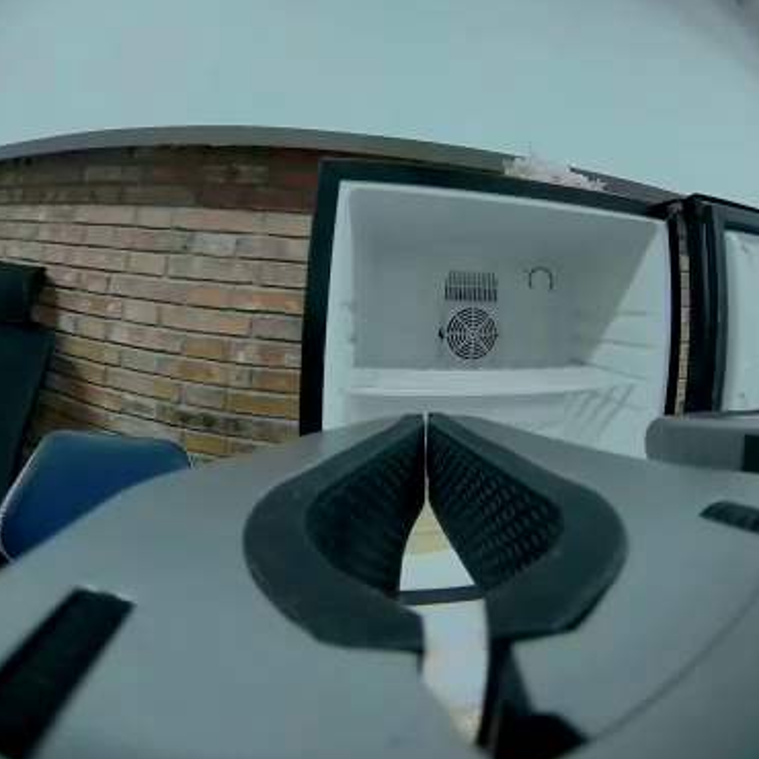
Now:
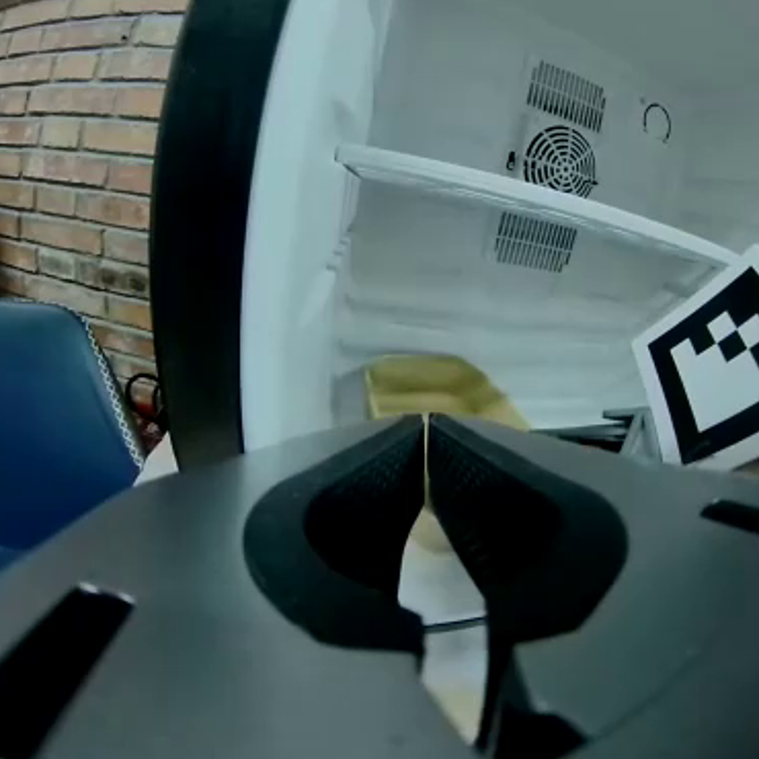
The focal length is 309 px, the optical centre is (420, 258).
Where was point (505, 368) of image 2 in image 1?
hidden
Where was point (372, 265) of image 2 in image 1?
[370, 406]
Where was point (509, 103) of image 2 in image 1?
[433, 301]
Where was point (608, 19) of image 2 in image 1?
[488, 231]
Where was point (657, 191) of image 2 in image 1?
[550, 324]
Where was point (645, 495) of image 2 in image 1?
on the gripper
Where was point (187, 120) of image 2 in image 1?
[307, 403]
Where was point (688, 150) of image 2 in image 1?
[568, 291]
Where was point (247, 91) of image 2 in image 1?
[319, 397]
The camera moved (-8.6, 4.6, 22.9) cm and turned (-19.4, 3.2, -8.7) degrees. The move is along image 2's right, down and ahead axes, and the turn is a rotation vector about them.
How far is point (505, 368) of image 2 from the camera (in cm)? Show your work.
Match in image 1: hidden, so can't triangulate
Depth by eye ≈ 32.9 cm
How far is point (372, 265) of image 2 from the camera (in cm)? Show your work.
Match in image 1: (370, 406)
Lens distortion: too large to triangulate
Depth by eye ≈ 27.6 cm
